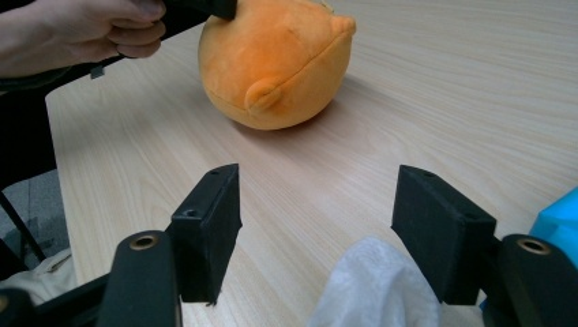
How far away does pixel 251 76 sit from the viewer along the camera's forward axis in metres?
0.222

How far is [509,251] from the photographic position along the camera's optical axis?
0.204 ft

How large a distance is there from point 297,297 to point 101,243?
163 millimetres

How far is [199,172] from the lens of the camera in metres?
0.265

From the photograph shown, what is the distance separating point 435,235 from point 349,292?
0.064m

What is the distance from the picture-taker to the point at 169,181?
0.264 m

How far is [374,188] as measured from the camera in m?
0.213

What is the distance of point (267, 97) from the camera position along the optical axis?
22.2 cm

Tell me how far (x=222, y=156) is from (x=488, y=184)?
0.690ft

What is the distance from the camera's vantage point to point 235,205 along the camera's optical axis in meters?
0.093

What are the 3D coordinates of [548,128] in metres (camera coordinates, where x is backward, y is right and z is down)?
(-0.218, 0.193, -0.026)

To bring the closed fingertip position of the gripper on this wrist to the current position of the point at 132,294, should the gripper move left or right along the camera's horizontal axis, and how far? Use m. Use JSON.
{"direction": "left", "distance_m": 0.036}

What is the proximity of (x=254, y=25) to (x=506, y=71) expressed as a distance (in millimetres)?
238

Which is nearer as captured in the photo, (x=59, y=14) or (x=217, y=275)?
(x=217, y=275)

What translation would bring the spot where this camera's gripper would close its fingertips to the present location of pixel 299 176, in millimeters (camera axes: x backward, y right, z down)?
(-124, 0, 4)

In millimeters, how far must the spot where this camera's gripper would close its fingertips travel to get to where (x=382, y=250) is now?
53

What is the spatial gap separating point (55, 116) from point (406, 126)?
46.1 centimetres

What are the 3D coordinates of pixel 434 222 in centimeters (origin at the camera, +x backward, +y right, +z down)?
(-8.0, 4.0, 1.6)

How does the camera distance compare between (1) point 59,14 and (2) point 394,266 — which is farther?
(1) point 59,14

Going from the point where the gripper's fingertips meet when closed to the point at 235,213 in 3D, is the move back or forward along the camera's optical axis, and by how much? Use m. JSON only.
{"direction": "back", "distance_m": 0.019}

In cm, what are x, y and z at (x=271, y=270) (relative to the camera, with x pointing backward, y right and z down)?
(-18.5, -1.0, 6.7)

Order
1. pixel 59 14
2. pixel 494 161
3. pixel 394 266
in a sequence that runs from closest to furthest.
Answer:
pixel 394 266, pixel 494 161, pixel 59 14

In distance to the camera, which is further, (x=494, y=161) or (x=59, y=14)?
(x=59, y=14)

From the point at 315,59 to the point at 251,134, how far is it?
100 mm

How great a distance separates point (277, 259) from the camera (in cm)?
18.9

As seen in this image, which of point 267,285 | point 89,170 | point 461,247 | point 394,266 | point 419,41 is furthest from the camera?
point 419,41

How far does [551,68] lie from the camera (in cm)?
26.6
